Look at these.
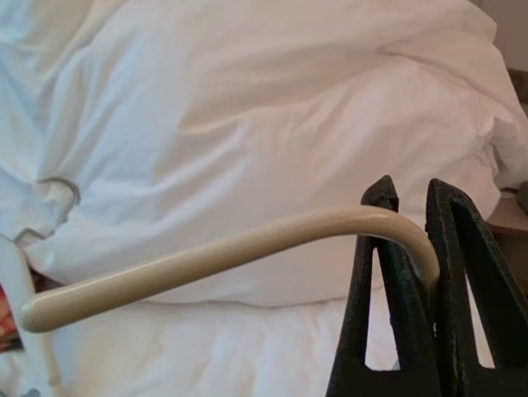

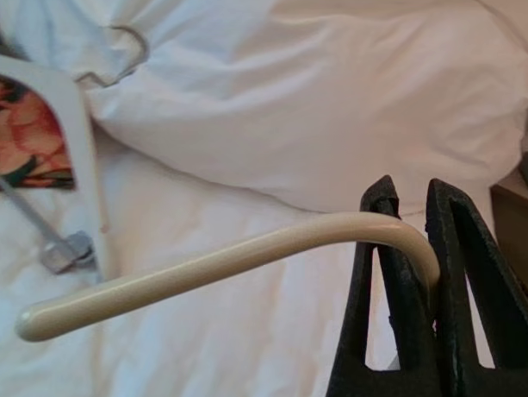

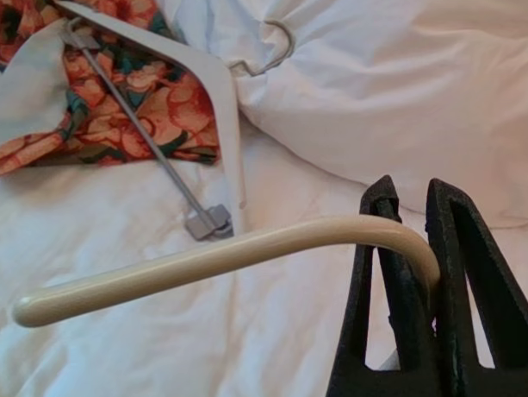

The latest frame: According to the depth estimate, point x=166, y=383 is 52.4 centimeters from the camera.
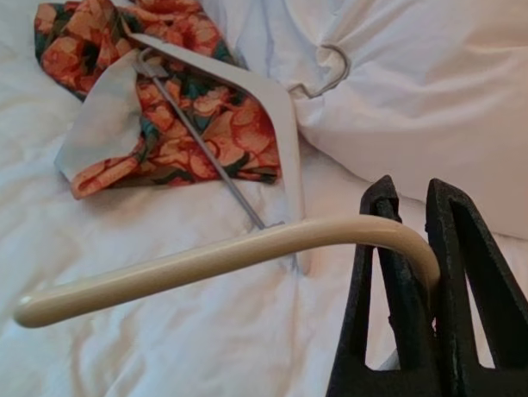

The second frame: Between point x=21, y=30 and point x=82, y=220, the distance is 27.4 centimeters.
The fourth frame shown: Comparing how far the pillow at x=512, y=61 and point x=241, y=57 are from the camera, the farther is point x=241, y=57.
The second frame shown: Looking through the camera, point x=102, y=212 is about 65.3 centimeters away.
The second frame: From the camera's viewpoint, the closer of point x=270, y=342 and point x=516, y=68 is point x=270, y=342.
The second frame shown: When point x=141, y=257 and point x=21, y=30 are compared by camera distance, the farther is point x=21, y=30.
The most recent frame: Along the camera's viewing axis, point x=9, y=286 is 56.9 centimeters out.
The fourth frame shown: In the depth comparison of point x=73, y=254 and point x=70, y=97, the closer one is point x=73, y=254.
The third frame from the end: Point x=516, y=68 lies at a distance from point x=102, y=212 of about 64.4 centimeters.
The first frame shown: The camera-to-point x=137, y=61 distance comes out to 74.3 centimeters.
